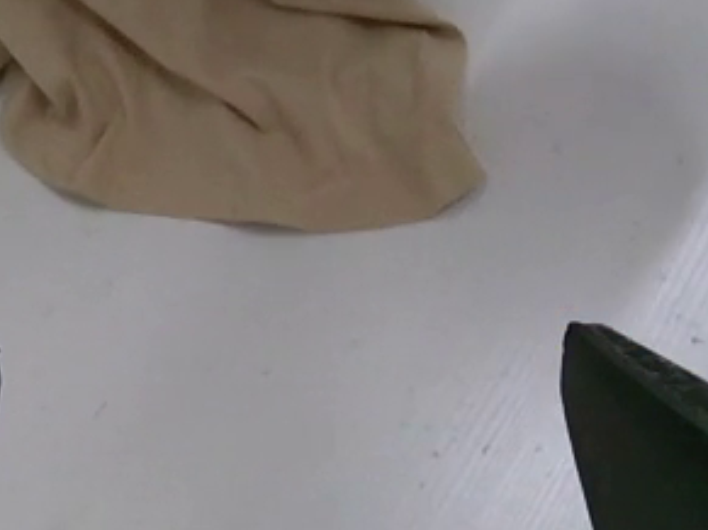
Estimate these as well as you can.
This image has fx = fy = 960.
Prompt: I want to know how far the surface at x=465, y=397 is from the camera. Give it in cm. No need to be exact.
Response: I'd say 40 cm.

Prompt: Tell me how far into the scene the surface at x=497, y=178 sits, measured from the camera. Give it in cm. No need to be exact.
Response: Maybe 44 cm.

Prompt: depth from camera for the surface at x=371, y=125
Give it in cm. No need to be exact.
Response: I'd estimate 47 cm.

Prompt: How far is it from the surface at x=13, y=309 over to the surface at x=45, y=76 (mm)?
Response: They're about 136 mm apart.

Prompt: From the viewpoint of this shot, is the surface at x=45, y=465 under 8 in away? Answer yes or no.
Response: No.

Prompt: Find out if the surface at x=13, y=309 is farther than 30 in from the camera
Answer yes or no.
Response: No.

